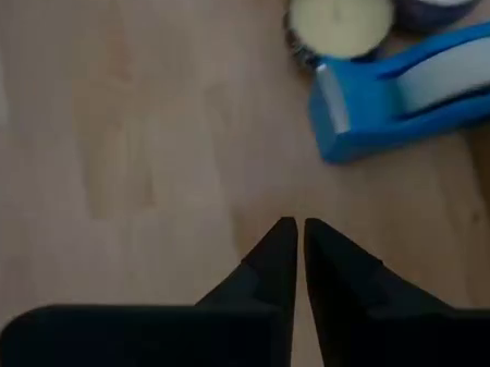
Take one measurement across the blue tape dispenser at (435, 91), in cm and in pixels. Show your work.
Actual span ≈ 4.5 cm
Endpoints: (421, 44), (447, 130)
Apparent span = √((447 - 421)² + (130 - 44)²) = 90 px
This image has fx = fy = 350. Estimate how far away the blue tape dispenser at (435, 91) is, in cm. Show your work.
Depth = focal length × actual span / apparent span = 350 × 4.5 / 90 = 17.5 cm
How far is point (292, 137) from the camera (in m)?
0.22
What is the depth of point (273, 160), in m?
0.22
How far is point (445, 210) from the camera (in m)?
0.21
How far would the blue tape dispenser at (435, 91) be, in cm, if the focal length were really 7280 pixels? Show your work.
Depth = focal length × actual span / apparent span = 7280 × 4.5 / 90 = 364.0 cm
